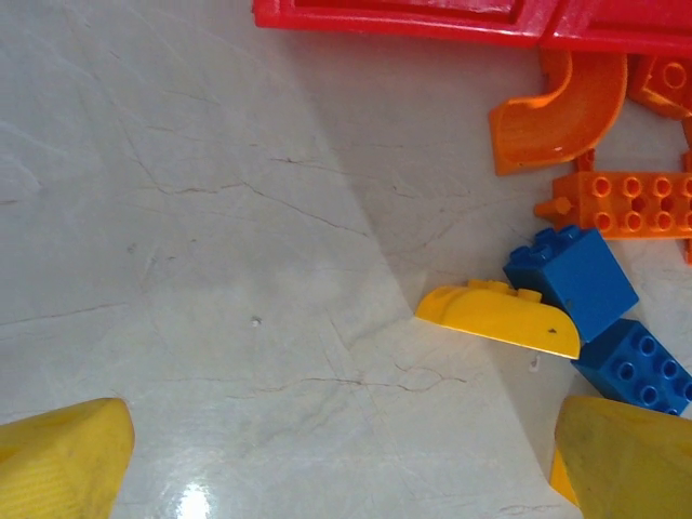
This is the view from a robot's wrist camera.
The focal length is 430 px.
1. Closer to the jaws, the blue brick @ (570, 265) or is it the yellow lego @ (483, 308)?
The yellow lego is the nearer one.
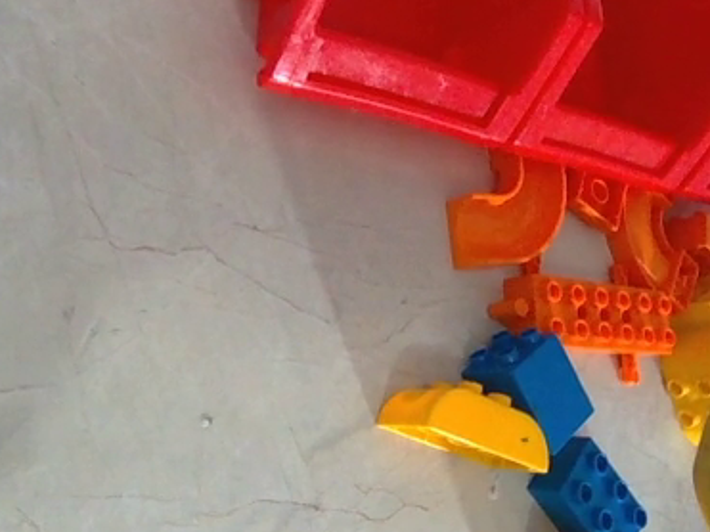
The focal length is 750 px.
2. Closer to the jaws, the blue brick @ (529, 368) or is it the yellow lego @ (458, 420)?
The yellow lego is the nearer one.
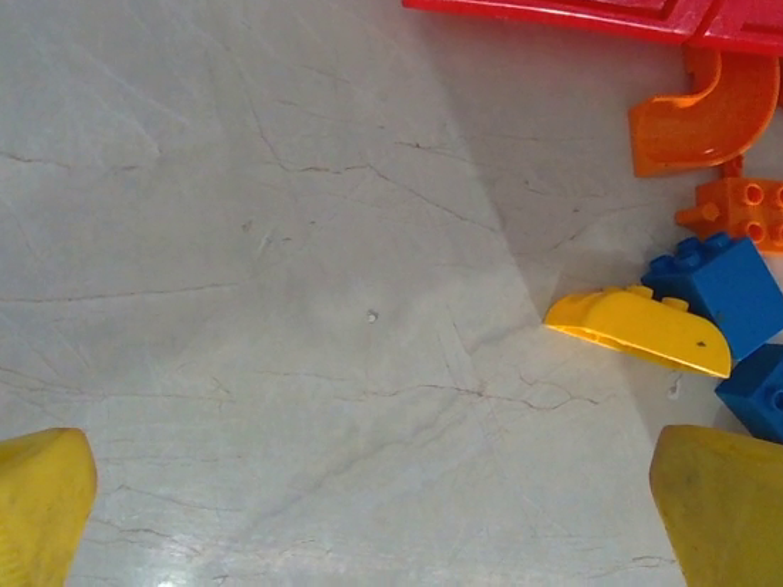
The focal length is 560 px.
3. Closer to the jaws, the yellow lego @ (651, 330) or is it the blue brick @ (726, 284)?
The yellow lego is the nearer one.
